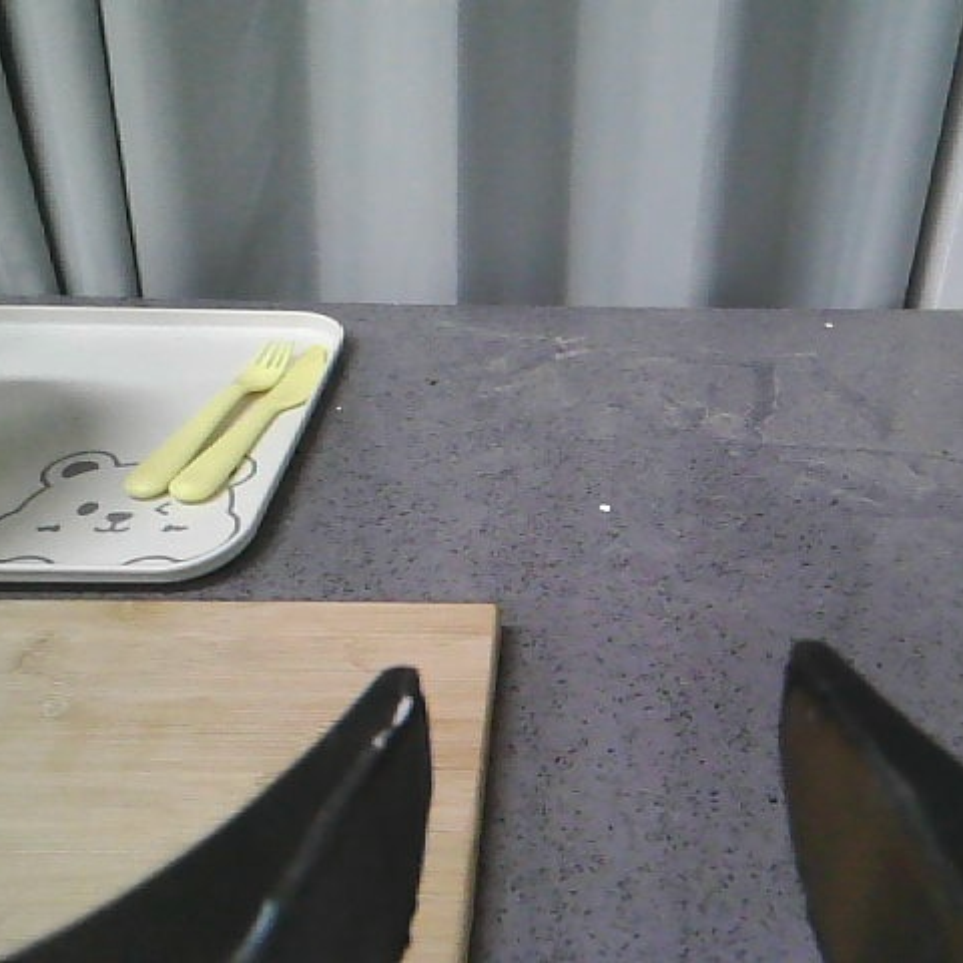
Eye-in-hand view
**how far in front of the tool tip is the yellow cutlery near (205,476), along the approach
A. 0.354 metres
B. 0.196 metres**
A. 0.354 metres

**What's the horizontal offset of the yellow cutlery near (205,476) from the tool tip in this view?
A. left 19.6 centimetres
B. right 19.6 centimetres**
A. left 19.6 centimetres

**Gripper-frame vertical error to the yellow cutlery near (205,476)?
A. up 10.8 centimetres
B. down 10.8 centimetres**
B. down 10.8 centimetres

